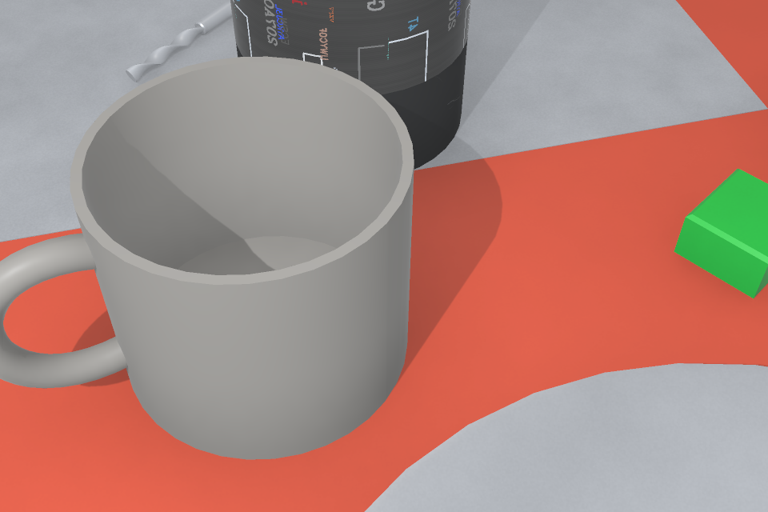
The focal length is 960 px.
- estimated depth of the surface at (x=362, y=137): 28.7 centimeters.
- 3D dist the surface at (x=210, y=318) to the mug at (x=234, y=209): 9.7 centimeters.
- nearest to cam (the surface at (x=56, y=434)|the surface at (x=210, y=318)): The surface at (x=210, y=318).
- the surface at (x=384, y=164) camera range: 28.2 centimeters.
